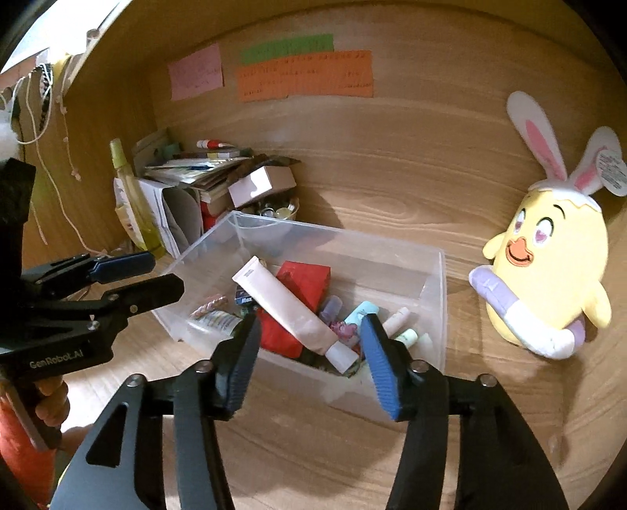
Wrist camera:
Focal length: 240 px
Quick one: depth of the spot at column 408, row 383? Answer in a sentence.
The range from the camera to the spot at column 408, row 383 is 68 mm.

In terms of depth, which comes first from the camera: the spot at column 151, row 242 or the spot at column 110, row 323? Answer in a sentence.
In the depth comparison of the spot at column 151, row 242 and the spot at column 110, row 323, the closer one is the spot at column 110, row 323.

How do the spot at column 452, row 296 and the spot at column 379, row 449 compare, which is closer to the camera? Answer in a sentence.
Of the spot at column 379, row 449 and the spot at column 452, row 296, the one nearer the lens is the spot at column 379, row 449.

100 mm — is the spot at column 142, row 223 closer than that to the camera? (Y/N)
N

